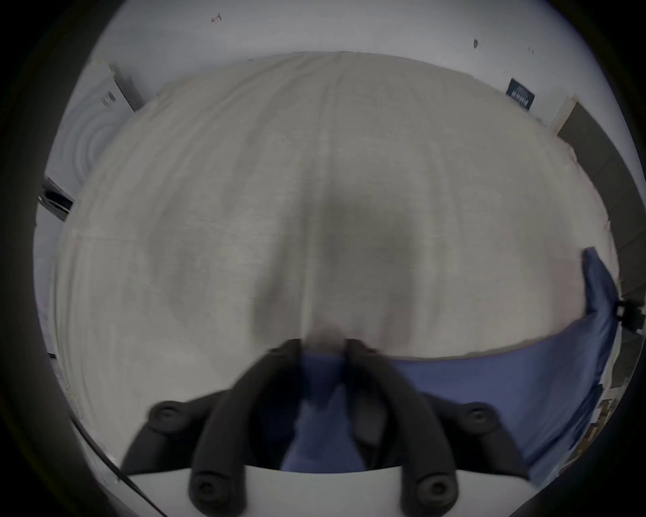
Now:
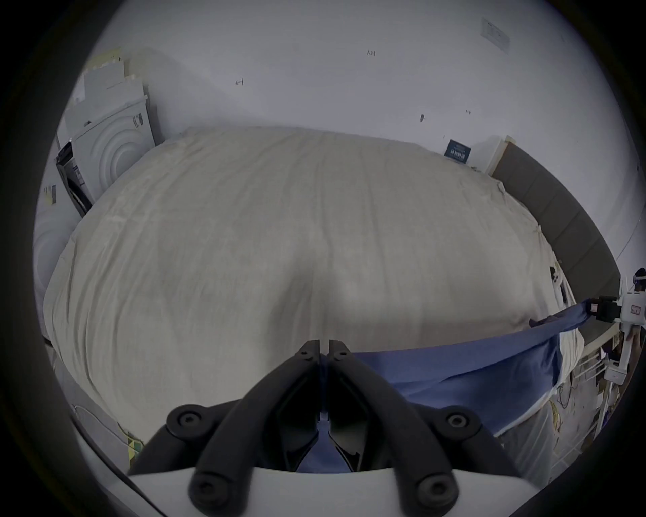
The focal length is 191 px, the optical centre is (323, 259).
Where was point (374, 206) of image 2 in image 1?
[452, 166]
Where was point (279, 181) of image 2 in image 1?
[246, 122]
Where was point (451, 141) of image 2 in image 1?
[513, 81]
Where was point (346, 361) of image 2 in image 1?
on the gripper
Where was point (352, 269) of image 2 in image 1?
hidden
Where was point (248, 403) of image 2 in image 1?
on the gripper
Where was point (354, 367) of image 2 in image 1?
on the gripper
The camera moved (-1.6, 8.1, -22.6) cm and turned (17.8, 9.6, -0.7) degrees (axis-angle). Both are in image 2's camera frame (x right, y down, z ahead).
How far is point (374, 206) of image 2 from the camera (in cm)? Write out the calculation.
In image 1: (452, 166)
Lens distortion: too large to triangulate
Depth ≈ 40.8 cm
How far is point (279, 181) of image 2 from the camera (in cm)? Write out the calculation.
In image 1: (246, 122)
Lens distortion: too large to triangulate
Depth ≈ 42.6 cm
